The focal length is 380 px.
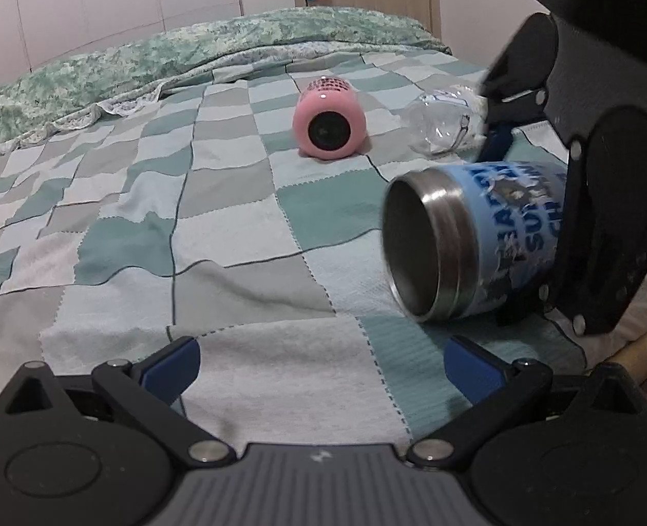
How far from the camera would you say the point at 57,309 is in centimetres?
22.9

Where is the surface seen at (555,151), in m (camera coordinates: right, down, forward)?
(0.259, -0.121, 0.357)

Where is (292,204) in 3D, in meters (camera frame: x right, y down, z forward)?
(-0.027, -0.050, 0.324)

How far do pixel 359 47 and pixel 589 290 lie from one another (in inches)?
37.17

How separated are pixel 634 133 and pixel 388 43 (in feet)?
3.216

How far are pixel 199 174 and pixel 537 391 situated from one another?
0.405 meters

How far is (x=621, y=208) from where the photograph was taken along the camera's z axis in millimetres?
102

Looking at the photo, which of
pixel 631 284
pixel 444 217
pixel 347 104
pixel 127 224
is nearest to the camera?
pixel 631 284

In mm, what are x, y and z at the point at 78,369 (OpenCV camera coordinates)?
(-145, 64, 187)

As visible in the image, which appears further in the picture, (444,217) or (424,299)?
(424,299)

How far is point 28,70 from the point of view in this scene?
146.7 cm

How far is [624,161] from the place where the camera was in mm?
99

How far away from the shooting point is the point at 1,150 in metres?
0.666

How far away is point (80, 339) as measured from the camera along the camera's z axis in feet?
0.656

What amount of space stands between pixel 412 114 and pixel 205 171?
0.237 metres

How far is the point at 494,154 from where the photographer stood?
20.8 centimetres

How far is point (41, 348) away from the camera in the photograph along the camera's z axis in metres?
0.197

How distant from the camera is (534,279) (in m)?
0.168

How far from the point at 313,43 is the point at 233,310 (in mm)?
862

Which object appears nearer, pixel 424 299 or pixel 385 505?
pixel 385 505

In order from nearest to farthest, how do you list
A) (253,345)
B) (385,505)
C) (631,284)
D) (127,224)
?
1. (385,505)
2. (631,284)
3. (253,345)
4. (127,224)

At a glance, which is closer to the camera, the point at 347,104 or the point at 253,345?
the point at 253,345

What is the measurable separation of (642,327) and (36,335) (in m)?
0.390
